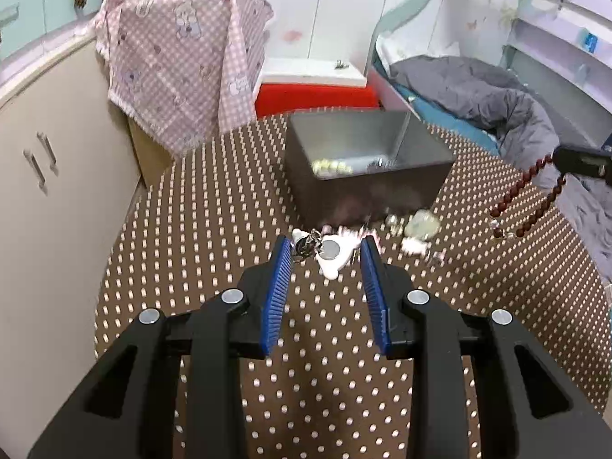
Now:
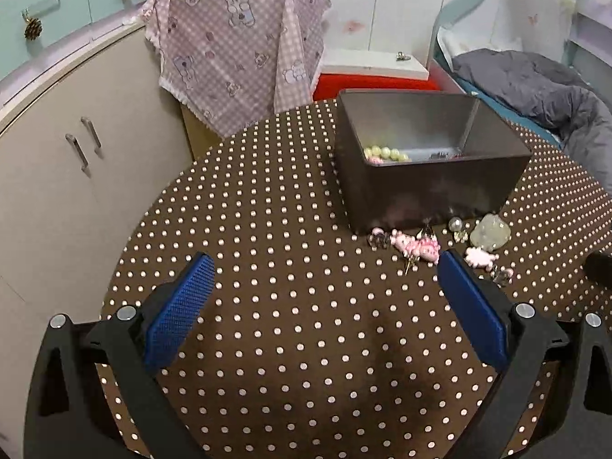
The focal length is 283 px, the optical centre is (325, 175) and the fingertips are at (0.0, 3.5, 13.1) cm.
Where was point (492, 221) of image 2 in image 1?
[423, 216]
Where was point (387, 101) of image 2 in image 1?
[330, 121]
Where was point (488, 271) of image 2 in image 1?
[422, 257]
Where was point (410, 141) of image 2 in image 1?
[351, 152]
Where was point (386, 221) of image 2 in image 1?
[334, 220]
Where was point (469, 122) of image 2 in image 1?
[400, 136]
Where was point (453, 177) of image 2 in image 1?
[387, 183]
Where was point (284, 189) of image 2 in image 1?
[244, 199]
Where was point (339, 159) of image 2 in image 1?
[289, 170]
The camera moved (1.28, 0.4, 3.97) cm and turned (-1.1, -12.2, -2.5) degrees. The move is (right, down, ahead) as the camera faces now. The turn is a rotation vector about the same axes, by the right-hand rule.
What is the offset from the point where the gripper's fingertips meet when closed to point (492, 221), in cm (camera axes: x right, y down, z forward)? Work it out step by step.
Match in image 1: (423, 216)
Lens distortion: too large to triangulate
Depth: about 19.8 cm
Right of the camera: about 13.5 cm
Down from the camera: about 3.8 cm
Offset = (right, down, depth) - fingertips = (13.5, 3.8, 19.8) - (0.0, 3.5, 13.1) = (13.5, 0.3, 6.7) cm
Is that point where the fingertips would close? no
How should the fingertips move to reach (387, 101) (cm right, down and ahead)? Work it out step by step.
Match in image 1: (330, 121)
Lens distortion: too large to triangulate
Depth: about 23.2 cm
Right of the camera: about 5.3 cm
Down from the camera: about -6.3 cm
Offset = (right, down, depth) - fingertips = (5.3, -6.3, 23.2) - (0.0, 3.5, 13.1) = (5.3, -9.8, 10.1) cm
Is that point where the fingertips would close? no
